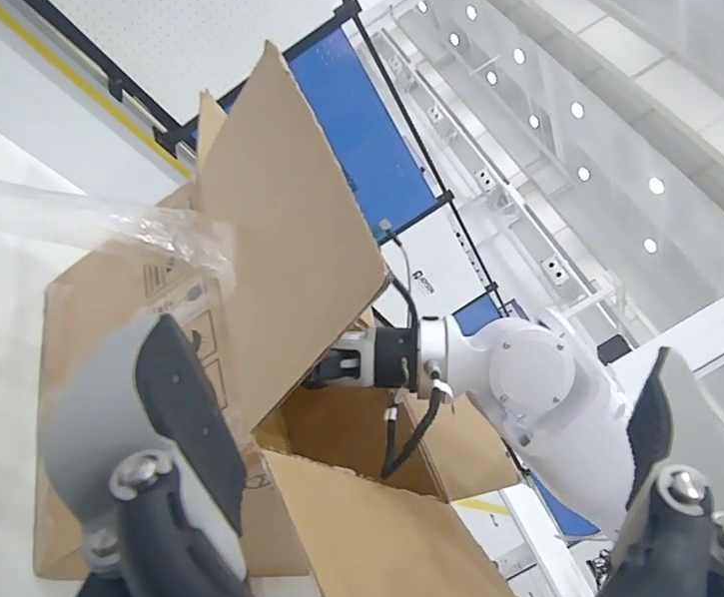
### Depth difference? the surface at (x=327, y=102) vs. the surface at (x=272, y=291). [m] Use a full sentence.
The surface at (x=327, y=102) sits deeper in the scene than the surface at (x=272, y=291), by 2.439 metres.

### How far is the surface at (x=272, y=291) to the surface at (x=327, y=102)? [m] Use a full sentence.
The straight-line distance between the surface at (x=272, y=291) and the surface at (x=327, y=102) is 2.666 metres.

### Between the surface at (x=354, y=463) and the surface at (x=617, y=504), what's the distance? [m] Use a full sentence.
The distance separating the surface at (x=354, y=463) and the surface at (x=617, y=504) is roughly 0.289 metres.

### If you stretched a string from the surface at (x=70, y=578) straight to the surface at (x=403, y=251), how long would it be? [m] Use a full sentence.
distance from the surface at (x=70, y=578) to the surface at (x=403, y=251) is roughly 3.579 metres

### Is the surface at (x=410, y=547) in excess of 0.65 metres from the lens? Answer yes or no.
no

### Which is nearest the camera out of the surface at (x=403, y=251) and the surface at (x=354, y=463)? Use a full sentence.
For the surface at (x=403, y=251) versus the surface at (x=354, y=463), closer to the camera is the surface at (x=354, y=463).

